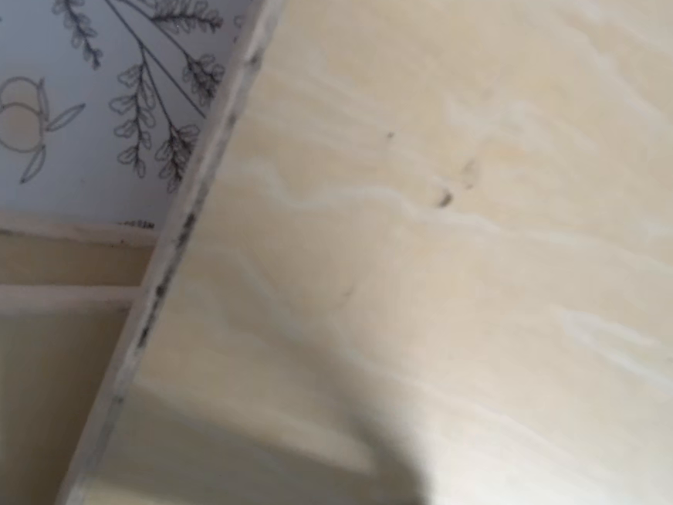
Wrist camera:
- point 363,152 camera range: 89 millimeters
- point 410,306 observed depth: 98 millimeters
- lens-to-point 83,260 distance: 97 millimeters
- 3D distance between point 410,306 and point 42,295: 67 millimeters
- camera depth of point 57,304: 90 millimeters
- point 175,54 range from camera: 111 millimeters
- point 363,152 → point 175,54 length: 53 millimeters
